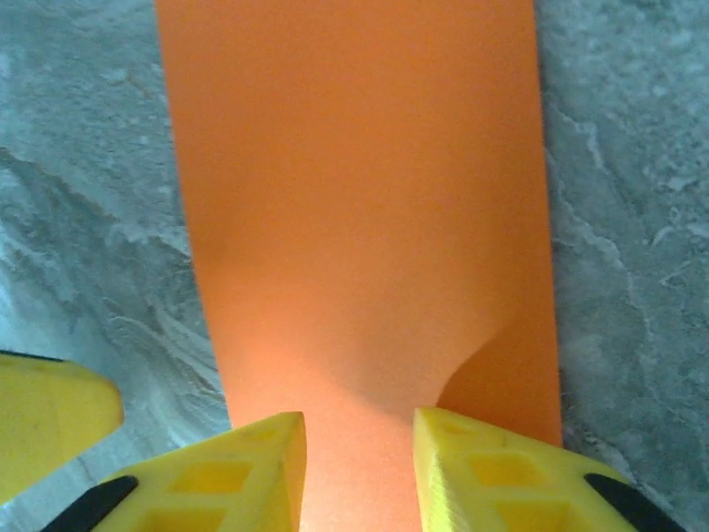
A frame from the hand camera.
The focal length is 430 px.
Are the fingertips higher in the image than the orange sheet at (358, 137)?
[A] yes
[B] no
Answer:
[B] no
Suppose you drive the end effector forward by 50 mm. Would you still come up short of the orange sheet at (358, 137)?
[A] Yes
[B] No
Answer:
[B] No
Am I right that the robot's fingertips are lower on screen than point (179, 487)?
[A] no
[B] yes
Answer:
[A] no
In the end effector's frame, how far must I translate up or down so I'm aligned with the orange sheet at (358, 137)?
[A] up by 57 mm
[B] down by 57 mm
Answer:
[A] up by 57 mm
